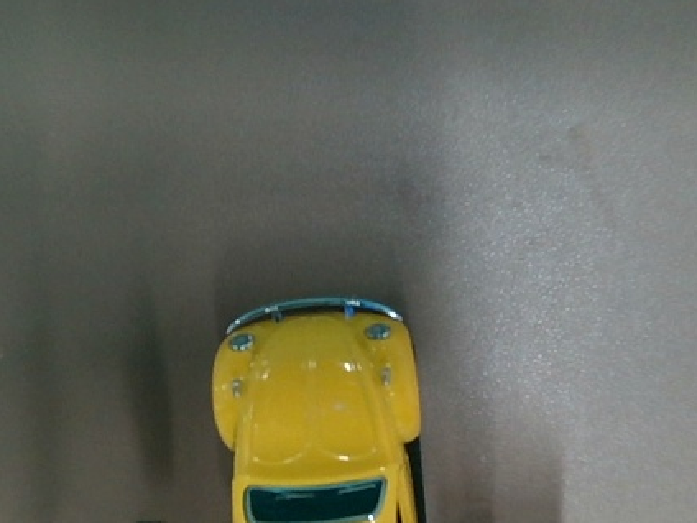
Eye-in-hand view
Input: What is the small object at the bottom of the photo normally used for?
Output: Playing with or collecting
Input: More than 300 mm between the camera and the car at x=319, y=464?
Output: no
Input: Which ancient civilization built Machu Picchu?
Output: Machu Picchu was built by the Inca in the 15th century.
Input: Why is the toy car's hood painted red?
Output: The hood isn't red; it is yellow.
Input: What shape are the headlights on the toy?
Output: Round
